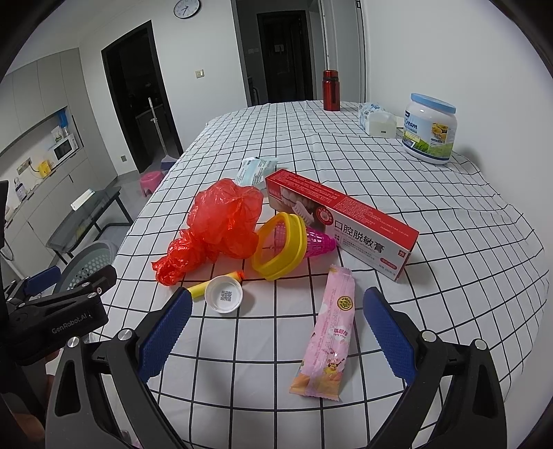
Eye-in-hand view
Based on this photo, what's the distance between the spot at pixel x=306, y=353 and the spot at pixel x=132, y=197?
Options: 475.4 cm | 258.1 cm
258.1 cm

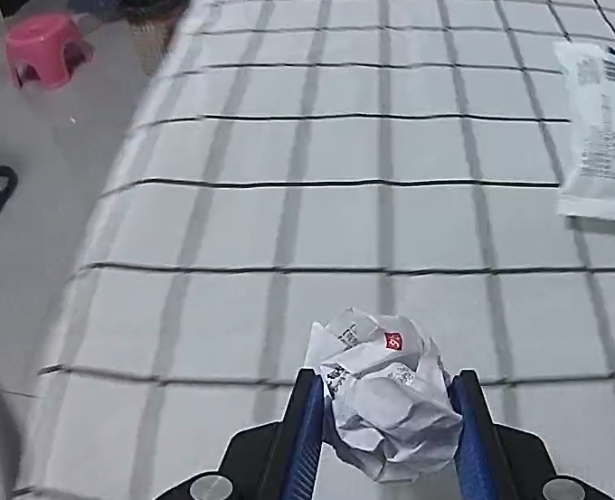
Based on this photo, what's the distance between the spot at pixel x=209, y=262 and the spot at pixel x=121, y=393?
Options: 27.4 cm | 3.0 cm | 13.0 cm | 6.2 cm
6.2 cm

